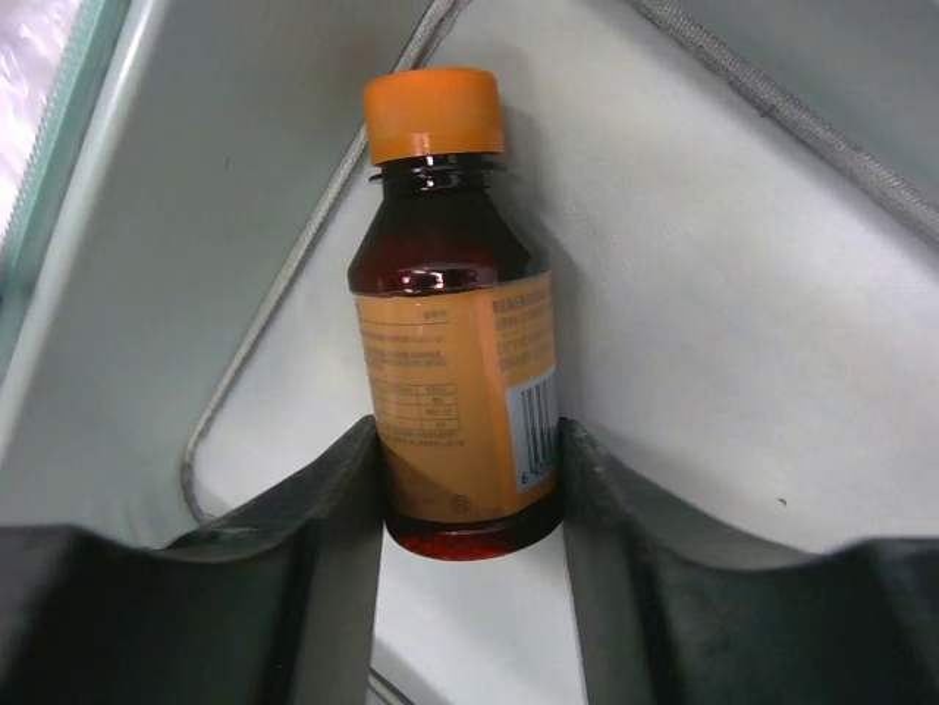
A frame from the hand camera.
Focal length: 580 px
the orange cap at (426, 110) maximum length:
0.027 m
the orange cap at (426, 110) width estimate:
0.015 m
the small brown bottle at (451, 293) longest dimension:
0.097 m
